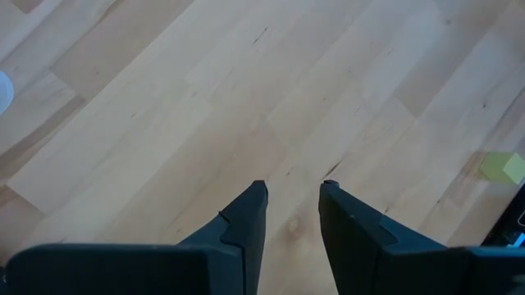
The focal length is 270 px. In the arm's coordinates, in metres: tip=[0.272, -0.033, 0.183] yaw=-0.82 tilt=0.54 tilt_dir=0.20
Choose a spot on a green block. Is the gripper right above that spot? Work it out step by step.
Green block: at (502, 168)
Spot straight below the gripper: (224, 185)
Gap right in the image ≈ 0.346 m
Gap up in the image ≈ 0.019 m
Image right, in the arm's axes = (cos(yaw), sin(yaw)) = (cos(-0.82), sin(-0.82)) = (0.682, -0.731)
Image up, in the arm's axes = (-sin(yaw), cos(yaw)) = (0.731, 0.682)
Move = gap right × image right + gap up × image up = 0.346 × (0.682, -0.731) + 0.019 × (0.731, 0.682) = (0.250, -0.240) m
New position = tip + move = (0.272, -0.033) + (0.250, -0.240) = (0.522, -0.273) m
Length of the move = √(0.250² + (-0.240)²) = 0.347 m
Lined up (within 0.02 m)? 0.347 ≥ 0.02, so no
